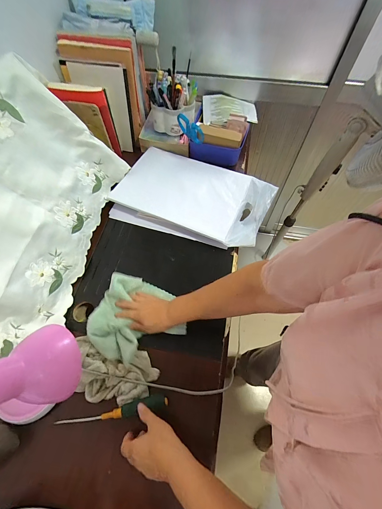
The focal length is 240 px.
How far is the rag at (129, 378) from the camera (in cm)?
51.1
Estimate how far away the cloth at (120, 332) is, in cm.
56.8
